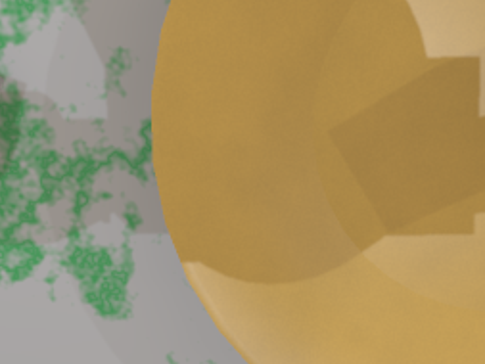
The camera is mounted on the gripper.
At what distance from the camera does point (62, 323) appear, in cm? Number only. 24.9
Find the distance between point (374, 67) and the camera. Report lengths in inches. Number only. 8.7
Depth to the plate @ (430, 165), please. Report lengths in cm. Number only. 22.7
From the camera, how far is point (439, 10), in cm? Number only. 21.7
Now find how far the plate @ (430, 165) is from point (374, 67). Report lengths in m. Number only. 0.031
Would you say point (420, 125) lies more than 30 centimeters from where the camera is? No
